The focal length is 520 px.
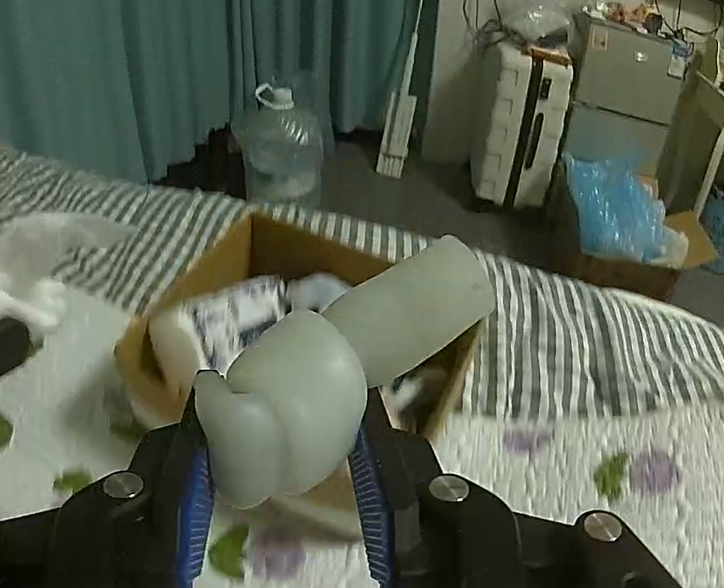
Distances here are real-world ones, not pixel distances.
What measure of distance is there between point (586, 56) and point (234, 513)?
1.646m

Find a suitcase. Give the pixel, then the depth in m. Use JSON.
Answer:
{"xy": [532, 126], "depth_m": 1.619}

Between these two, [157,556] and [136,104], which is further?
[136,104]

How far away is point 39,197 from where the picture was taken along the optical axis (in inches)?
24.11

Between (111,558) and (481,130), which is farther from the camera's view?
(481,130)

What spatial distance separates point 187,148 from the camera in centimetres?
191.1

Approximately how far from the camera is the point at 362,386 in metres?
0.107

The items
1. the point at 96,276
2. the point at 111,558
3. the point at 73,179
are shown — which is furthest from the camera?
the point at 73,179

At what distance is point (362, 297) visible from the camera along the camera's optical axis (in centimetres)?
11.8

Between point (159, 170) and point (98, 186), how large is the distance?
3.990 feet

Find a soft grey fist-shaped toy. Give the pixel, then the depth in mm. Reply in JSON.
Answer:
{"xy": [303, 405], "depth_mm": 99}

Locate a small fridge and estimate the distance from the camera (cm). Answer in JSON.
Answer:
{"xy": [624, 84], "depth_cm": 147.7}

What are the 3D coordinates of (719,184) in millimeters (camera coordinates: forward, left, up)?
(1682, -1442, 387)

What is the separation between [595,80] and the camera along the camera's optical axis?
1489 millimetres

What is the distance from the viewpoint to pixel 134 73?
147.7 centimetres

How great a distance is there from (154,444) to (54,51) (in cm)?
140.1

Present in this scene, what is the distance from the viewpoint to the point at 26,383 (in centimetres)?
40.9

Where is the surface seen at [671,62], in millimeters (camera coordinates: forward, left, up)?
(1401, -1073, 733)

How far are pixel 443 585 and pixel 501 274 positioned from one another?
52.3 cm

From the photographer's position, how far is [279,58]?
6.812 feet

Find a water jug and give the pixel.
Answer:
(282,143)
